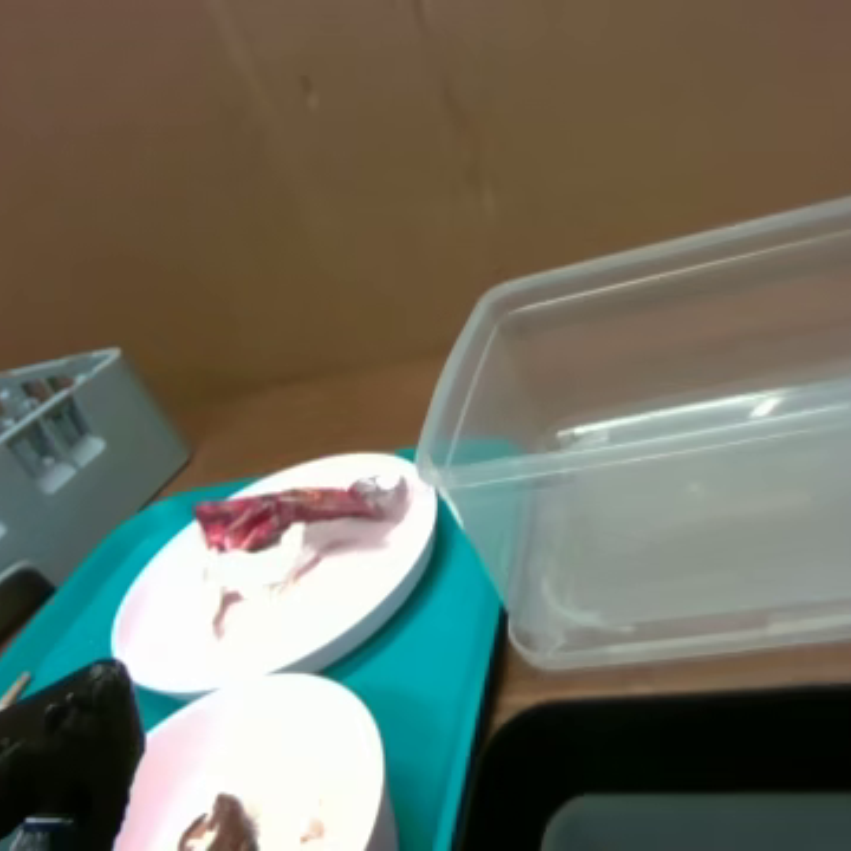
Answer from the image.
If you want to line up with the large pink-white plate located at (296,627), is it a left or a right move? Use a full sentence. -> From the hand's current position, the large pink-white plate located at (296,627) is to the left.
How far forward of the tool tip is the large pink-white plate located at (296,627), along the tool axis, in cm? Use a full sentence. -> The remaining forward travel before the fingers are even with the large pink-white plate located at (296,627) is 23.8 cm.
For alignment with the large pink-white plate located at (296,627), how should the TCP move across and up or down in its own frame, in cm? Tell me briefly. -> Go 10.6 cm left and 18.5 cm down.
